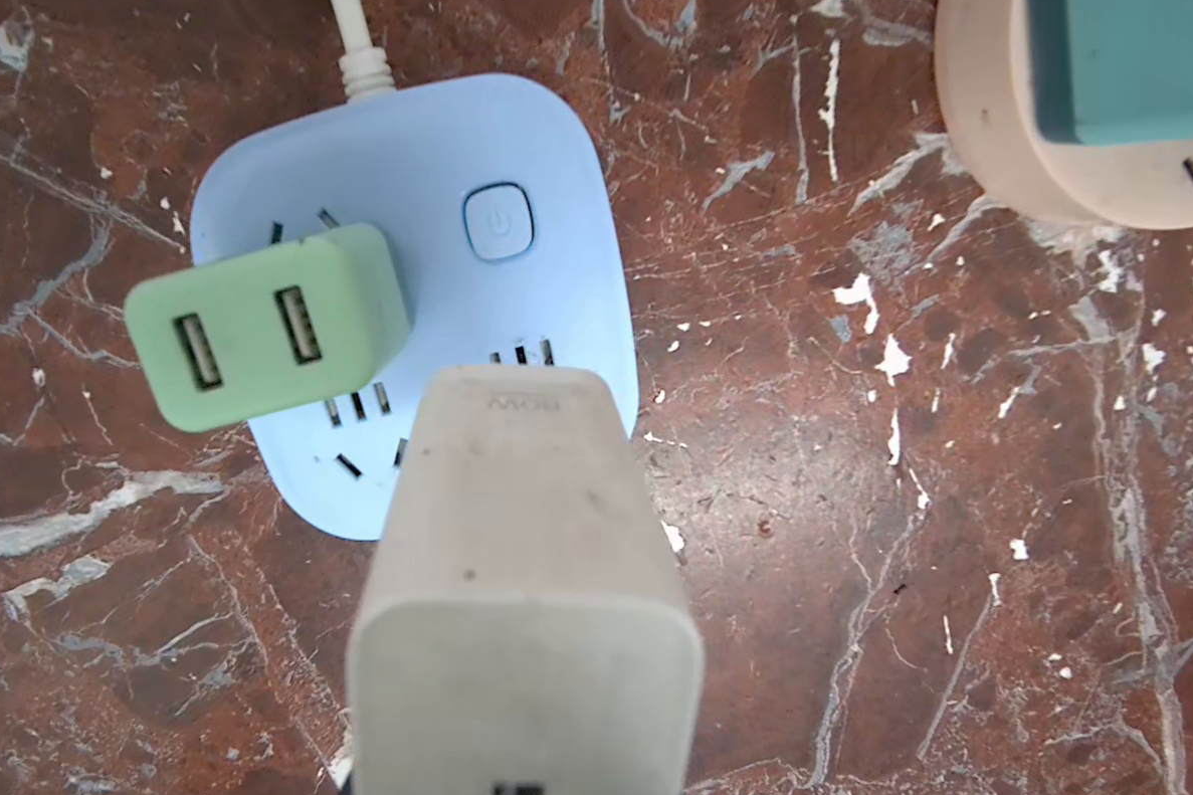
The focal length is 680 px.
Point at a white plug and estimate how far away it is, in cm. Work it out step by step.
Location: (527, 652)
Opposite edges: (348, 689), (700, 680)
Size in the image = √((700 − 348)² + (689 − 680)²) = 352 px
Real size ≈ 3.1 cm
Depth = focal length × real size / size in the image = 680 × 3.1 / 352 = 6.0 cm
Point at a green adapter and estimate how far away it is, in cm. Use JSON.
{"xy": [271, 330], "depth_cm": 11.6}
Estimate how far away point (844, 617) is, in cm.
23.1
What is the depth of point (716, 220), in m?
0.19
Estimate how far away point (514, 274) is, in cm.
16.0
